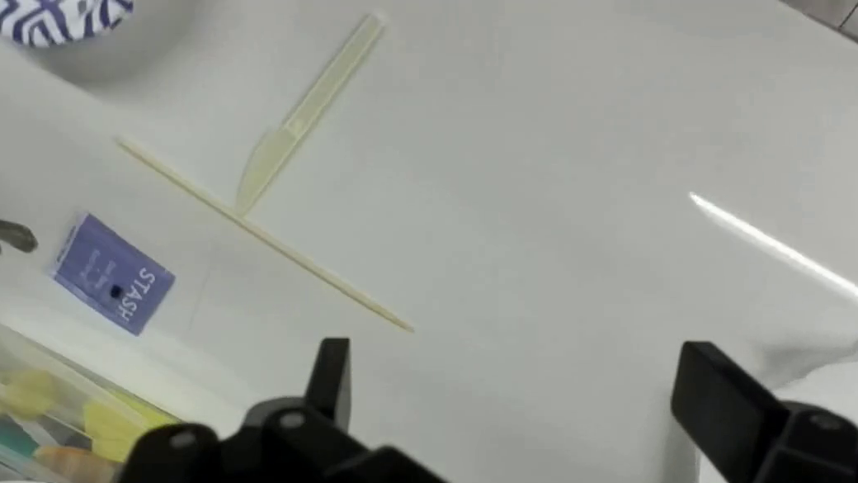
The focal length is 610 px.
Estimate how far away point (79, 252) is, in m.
0.425
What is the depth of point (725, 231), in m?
0.326
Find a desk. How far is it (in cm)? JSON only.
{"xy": [524, 205], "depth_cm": 34.5}
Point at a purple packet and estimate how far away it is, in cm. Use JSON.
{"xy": [113, 274], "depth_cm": 42.7}
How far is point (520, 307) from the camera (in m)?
0.372
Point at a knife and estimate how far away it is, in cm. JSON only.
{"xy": [301, 122], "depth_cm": 35.2}
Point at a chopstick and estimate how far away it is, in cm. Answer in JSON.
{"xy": [277, 243], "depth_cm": 39.1}
